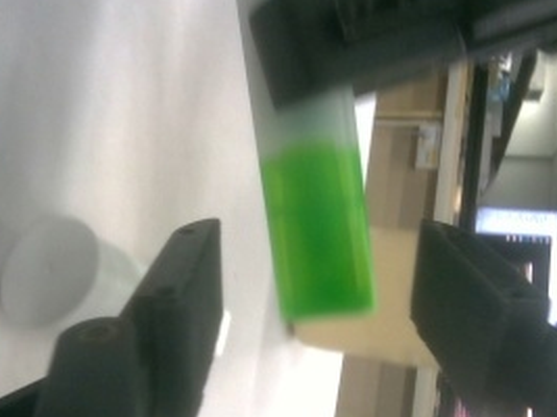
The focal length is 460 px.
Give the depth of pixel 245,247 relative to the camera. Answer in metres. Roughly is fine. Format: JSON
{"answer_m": 0.24}
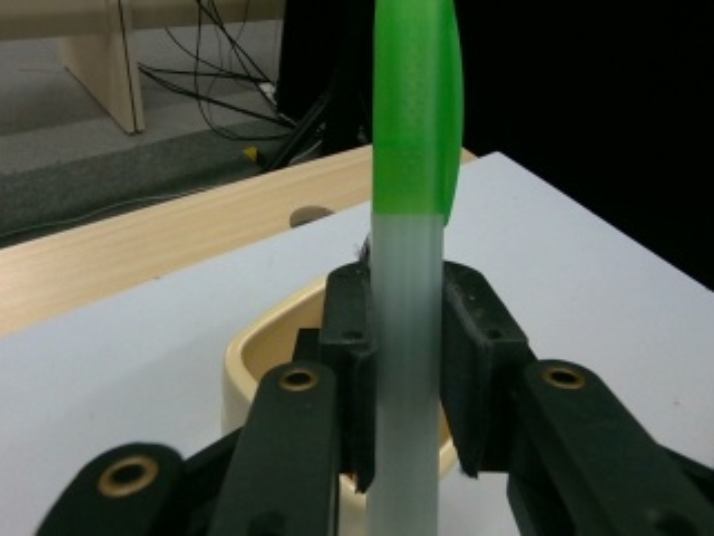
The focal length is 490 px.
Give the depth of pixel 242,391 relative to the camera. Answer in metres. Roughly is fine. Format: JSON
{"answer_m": 0.16}
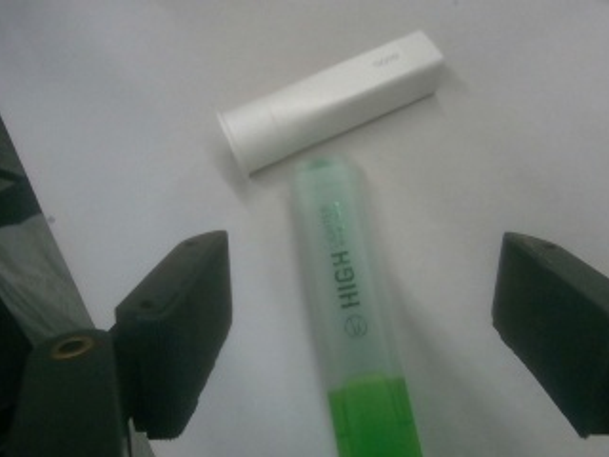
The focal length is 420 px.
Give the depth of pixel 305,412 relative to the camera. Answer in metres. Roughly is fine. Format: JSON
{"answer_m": 0.13}
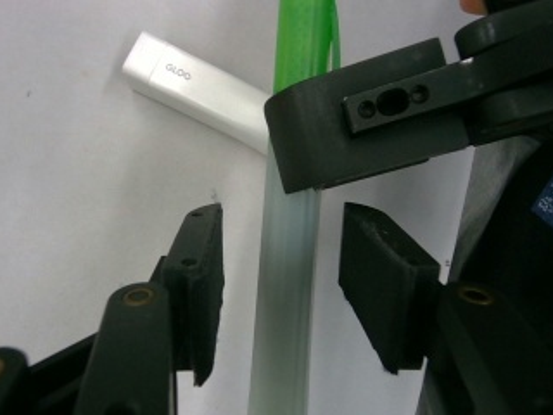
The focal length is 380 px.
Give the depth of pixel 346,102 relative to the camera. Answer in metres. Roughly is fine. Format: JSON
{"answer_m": 0.08}
